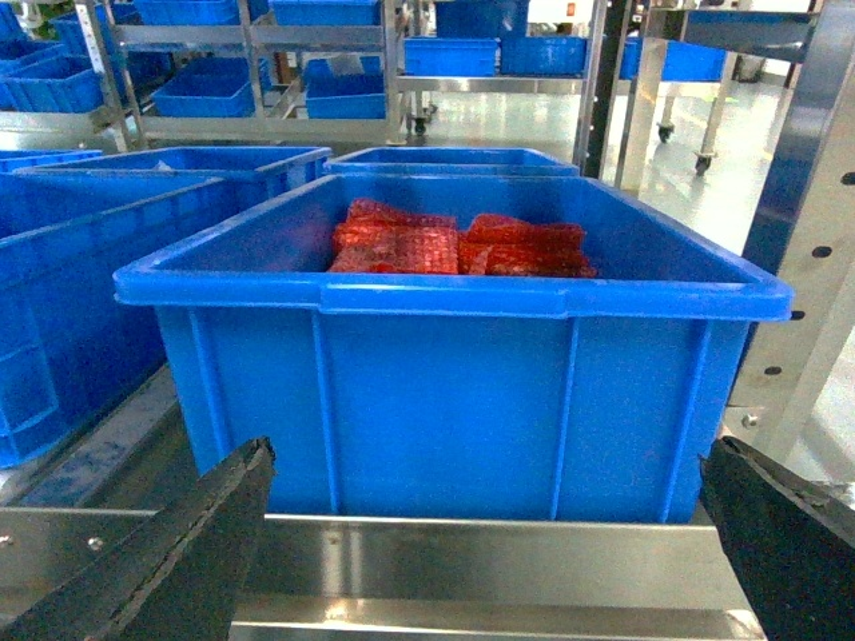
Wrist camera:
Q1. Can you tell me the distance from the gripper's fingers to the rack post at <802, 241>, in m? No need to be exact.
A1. 0.37 meters

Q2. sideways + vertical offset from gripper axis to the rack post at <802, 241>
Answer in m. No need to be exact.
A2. right by 0.24 meters, then down by 0.06 meters

